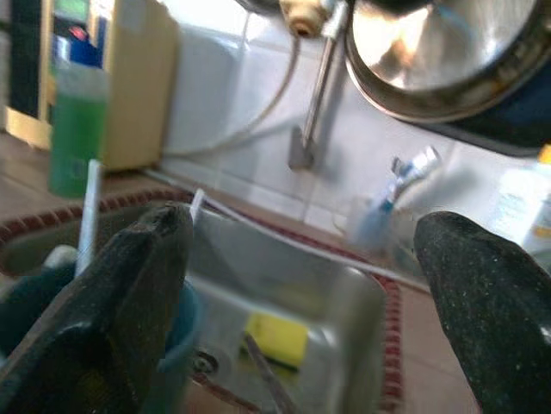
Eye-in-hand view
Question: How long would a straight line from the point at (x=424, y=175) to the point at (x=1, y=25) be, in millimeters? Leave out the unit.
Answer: 761

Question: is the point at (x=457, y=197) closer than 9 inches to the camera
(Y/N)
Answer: N

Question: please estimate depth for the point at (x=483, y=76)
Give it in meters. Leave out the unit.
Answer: 0.423

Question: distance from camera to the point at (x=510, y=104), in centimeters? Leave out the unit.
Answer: 45.2

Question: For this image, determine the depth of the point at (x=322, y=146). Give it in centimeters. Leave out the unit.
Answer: 59.7

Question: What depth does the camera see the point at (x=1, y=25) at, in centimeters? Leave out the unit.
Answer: 62.0

